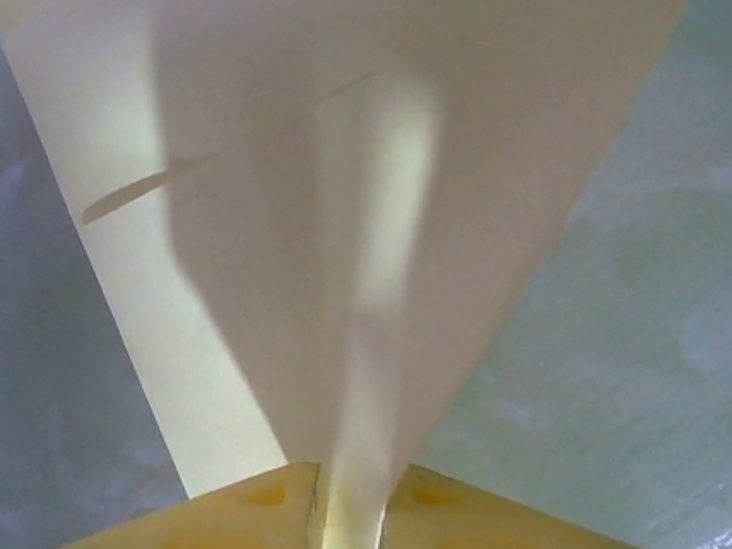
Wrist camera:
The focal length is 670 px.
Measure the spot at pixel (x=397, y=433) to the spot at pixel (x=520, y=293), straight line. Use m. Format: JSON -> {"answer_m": 0.031}
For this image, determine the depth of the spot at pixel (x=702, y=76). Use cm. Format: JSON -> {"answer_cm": 10.9}
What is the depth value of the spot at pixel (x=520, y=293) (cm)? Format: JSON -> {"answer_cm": 11.2}
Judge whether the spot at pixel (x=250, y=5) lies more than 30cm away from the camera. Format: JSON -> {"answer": false}
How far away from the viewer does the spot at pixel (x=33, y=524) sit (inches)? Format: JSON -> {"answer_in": 5.0}
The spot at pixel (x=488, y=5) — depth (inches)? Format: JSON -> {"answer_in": 4.5}
